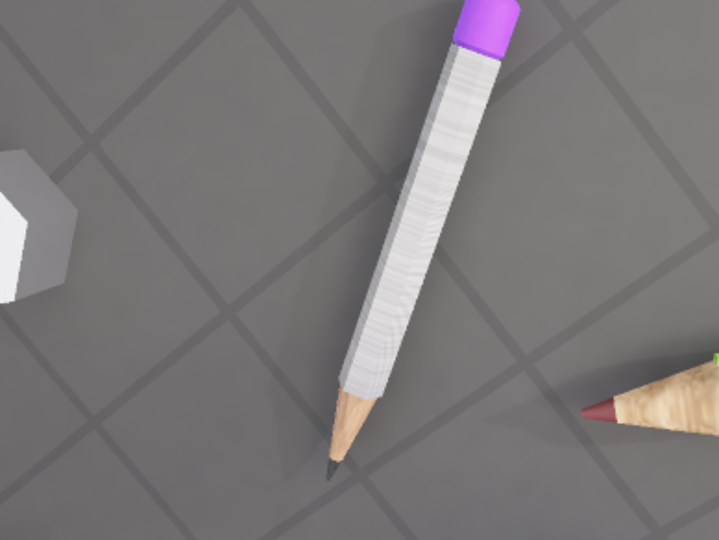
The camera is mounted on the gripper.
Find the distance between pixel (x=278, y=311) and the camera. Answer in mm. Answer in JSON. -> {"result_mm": 181}
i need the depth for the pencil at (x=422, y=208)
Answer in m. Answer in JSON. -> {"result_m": 0.155}
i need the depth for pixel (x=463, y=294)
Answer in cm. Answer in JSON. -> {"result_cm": 16.7}
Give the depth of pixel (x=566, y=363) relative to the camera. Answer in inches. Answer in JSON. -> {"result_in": 6.4}
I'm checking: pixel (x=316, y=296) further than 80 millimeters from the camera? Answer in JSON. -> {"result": true}
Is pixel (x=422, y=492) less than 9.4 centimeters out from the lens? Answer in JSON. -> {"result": false}
